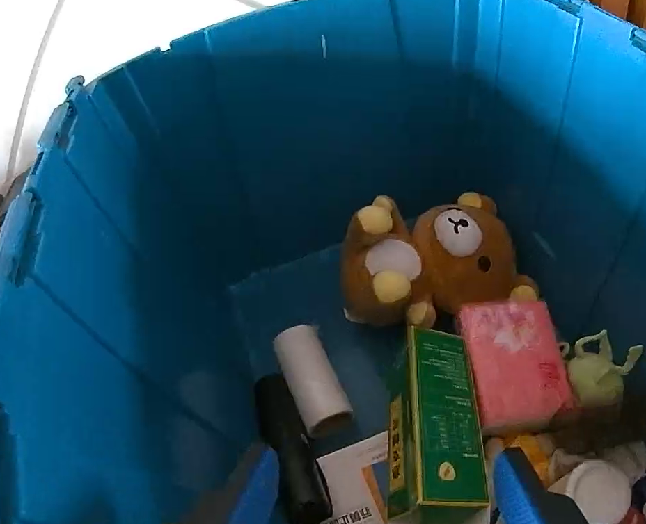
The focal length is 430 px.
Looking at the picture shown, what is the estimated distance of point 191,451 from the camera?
222 mm

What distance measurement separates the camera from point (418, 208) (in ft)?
1.65

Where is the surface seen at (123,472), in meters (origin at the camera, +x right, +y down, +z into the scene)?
(-0.089, 0.084, 0.153)

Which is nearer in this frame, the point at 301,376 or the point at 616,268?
the point at 616,268

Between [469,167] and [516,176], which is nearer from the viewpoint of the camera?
[516,176]

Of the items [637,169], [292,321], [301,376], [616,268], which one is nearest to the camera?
[637,169]

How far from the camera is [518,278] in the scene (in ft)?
1.29

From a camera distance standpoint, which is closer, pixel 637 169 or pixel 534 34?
pixel 637 169

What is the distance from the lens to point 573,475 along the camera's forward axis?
0.724ft

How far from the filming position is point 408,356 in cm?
32.0

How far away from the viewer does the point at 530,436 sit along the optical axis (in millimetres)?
299

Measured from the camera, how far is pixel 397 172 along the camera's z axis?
1.526ft

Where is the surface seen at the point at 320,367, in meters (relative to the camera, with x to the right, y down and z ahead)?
(-0.003, 0.094, 0.373)

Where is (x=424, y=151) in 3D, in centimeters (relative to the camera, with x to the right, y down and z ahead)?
(10.8, -12.5, 45.7)

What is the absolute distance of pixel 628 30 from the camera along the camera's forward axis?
0.21 m

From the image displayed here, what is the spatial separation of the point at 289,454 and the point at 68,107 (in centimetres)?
31.5

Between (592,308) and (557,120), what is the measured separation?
17.2cm

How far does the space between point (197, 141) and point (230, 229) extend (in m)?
0.11

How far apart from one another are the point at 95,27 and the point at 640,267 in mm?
660

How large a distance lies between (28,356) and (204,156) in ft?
0.96

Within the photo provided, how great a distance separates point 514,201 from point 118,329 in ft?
1.25

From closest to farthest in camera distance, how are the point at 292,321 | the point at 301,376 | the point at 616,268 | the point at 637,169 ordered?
the point at 637,169 → the point at 616,268 → the point at 301,376 → the point at 292,321

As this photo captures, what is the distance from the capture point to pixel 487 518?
23.3 centimetres
